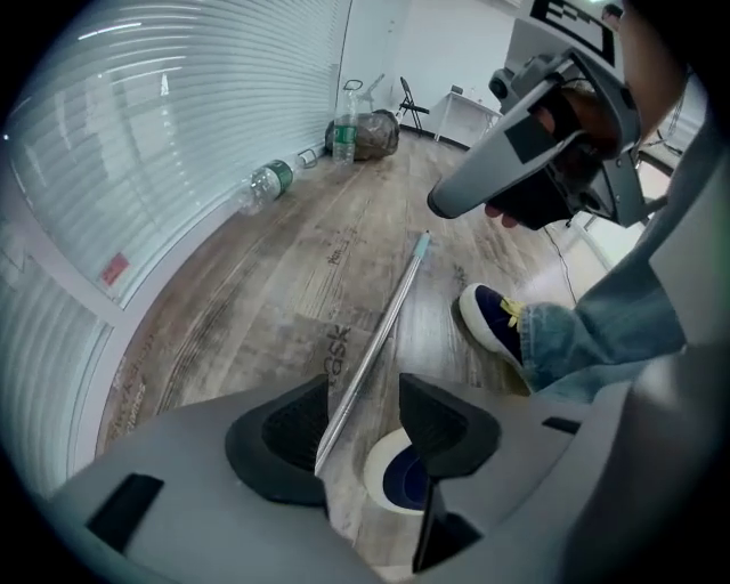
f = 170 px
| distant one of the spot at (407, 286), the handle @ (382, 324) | the spot at (407, 286) |
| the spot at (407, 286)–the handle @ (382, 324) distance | 8.8 cm |
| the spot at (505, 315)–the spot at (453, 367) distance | 11.7 cm |
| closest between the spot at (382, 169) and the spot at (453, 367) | the spot at (453, 367) |
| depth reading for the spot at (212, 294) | 21.9 cm |
